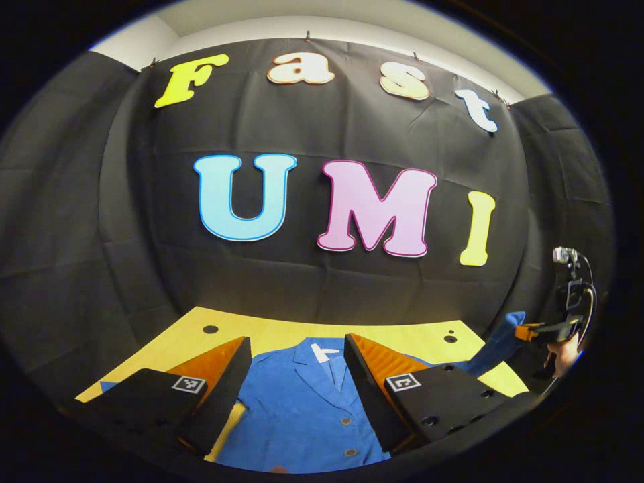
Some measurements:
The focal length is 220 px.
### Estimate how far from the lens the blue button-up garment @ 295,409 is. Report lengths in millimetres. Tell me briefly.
The blue button-up garment @ 295,409 sits 308 millimetres from the camera.

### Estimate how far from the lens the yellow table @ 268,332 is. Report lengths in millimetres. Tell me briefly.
The yellow table @ 268,332 sits 644 millimetres from the camera.

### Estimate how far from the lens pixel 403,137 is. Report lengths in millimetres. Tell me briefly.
Pixel 403,137 sits 582 millimetres from the camera.

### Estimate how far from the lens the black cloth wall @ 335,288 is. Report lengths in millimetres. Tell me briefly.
The black cloth wall @ 335,288 sits 693 millimetres from the camera.

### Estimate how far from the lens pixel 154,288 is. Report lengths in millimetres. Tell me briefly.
Pixel 154,288 sits 695 millimetres from the camera.

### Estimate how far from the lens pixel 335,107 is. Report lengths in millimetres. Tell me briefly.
Pixel 335,107 sits 561 millimetres from the camera.

